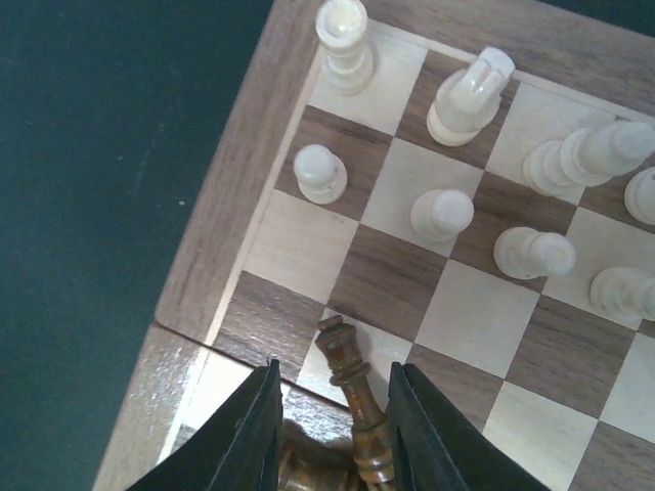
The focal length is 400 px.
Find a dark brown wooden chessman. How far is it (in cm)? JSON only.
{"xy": [338, 343], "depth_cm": 12.6}
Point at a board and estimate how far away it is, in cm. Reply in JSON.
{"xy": [551, 377], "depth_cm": 12.5}
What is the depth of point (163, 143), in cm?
16.3
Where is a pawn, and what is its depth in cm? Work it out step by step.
Location: (526, 253)
Edges: (534, 230), (534, 277)
Size in the image = 277 - 230 = 47 px
Real size: about 1.3 cm
Depth = focal length * real size / size in the image = 400 * 1.3 / 47 = 11.1 cm
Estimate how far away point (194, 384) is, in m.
0.138
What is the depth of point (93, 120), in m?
0.167
